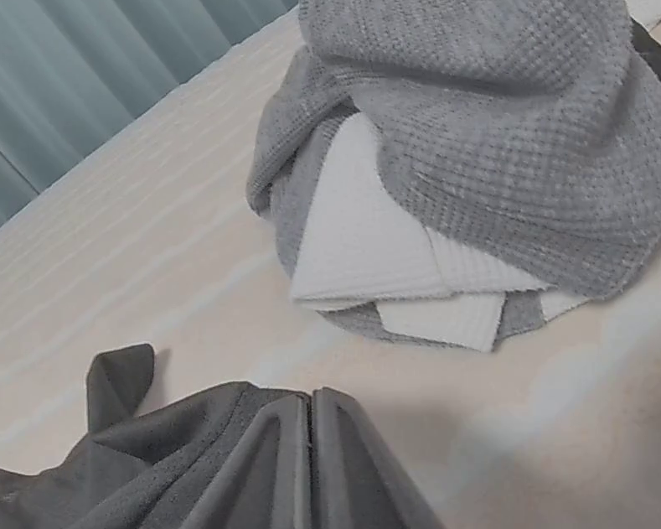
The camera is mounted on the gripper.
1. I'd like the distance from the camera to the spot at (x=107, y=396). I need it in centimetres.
about 17.4 centimetres
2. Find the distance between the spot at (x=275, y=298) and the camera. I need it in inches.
about 8.3 inches
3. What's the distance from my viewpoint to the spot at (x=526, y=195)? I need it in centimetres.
about 10.7 centimetres
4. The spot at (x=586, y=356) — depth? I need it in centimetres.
about 12.1 centimetres
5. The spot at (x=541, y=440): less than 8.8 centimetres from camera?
no
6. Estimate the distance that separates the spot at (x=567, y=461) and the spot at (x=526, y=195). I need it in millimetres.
about 71 millimetres
